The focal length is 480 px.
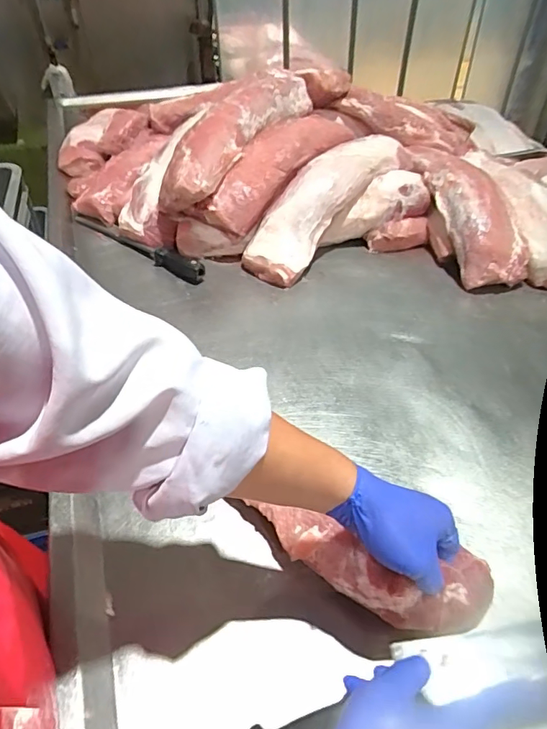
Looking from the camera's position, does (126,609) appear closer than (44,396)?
No

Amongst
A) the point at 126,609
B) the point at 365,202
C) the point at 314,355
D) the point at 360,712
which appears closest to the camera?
the point at 360,712

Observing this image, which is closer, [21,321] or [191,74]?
[21,321]

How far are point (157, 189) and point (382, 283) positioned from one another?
1.654ft

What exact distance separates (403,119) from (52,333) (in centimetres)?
115.2

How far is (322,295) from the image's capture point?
35.84 inches

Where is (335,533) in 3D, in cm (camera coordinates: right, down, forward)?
(6.3, 17.1, 48.1)

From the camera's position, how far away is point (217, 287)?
960 mm

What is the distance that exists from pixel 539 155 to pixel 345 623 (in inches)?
74.30

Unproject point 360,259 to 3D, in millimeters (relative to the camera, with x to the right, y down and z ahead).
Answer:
(187, -224, 1014)

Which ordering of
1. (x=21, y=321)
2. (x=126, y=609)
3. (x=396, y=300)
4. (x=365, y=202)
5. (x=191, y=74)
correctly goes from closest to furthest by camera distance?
1. (x=21, y=321)
2. (x=126, y=609)
3. (x=396, y=300)
4. (x=365, y=202)
5. (x=191, y=74)

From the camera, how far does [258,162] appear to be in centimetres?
96.6

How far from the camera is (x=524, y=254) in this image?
91.3cm

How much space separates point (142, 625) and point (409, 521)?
0.288 metres

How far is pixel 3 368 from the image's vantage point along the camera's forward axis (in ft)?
0.865

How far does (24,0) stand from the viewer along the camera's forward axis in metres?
2.085

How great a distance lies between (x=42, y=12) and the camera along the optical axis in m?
2.140

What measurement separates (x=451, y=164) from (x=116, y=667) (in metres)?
1.046

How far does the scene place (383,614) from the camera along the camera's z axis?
17.44 inches

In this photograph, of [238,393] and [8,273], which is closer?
[8,273]

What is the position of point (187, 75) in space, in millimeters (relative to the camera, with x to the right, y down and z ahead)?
(-445, -1498, 2457)

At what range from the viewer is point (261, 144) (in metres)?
0.987

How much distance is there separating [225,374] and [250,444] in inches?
2.24
